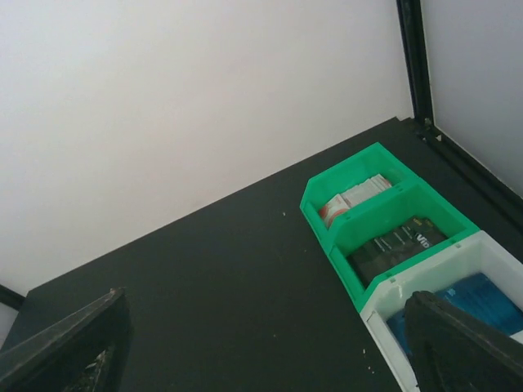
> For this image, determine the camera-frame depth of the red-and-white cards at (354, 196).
approx. 58.2 cm
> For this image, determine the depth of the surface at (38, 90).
approx. 59.0 cm
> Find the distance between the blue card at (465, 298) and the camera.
approx. 39.6 cm
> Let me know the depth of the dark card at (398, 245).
approx. 48.1 cm
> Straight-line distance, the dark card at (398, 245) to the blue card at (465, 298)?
approx. 11.1 cm
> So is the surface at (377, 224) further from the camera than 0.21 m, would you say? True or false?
true
